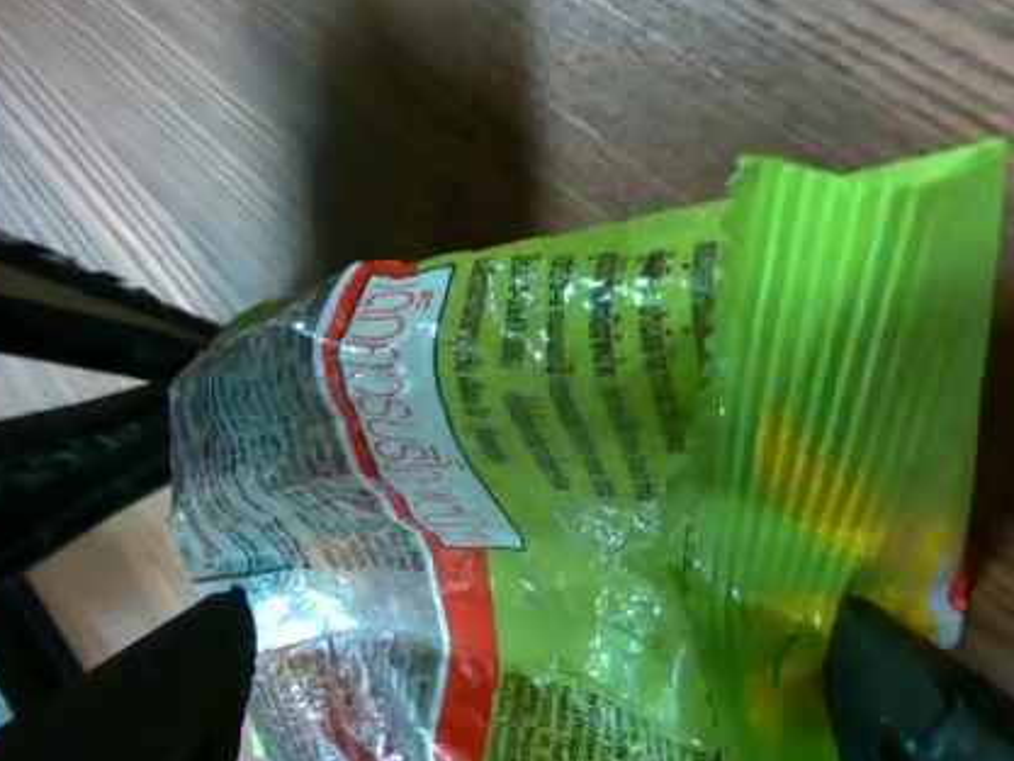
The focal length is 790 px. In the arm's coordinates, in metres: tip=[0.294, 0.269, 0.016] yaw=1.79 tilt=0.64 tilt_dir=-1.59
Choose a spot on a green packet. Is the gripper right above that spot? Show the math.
Green packet: pixel (677, 485)
Where the gripper would land: (551, 625)
Gap right in the image ≈ 0.015 m
Gap up in the image ≈ 0.023 m
Image right, in the arm's axes = (cos(yaw), sin(yaw)) = (cos(1.79), sin(1.79)) = (-0.217, 0.976)
Image up, in the arm's axes = (-sin(yaw), cos(yaw)) = (-0.976, -0.217)
Move = gap right · image right + gap up · image up = 0.015 · (-0.217, 0.976) + 0.023 · (-0.976, -0.217) = (-0.026, 0.010) m
Target = tip + move = (0.294, 0.269) + (-0.026, 0.010) = (0.268, 0.279) m
Length of the move = √((-0.026)² + 0.010²) = 0.028 m
Lined up (within 0.02 m)? 0.028 ≥ 0.02, so no
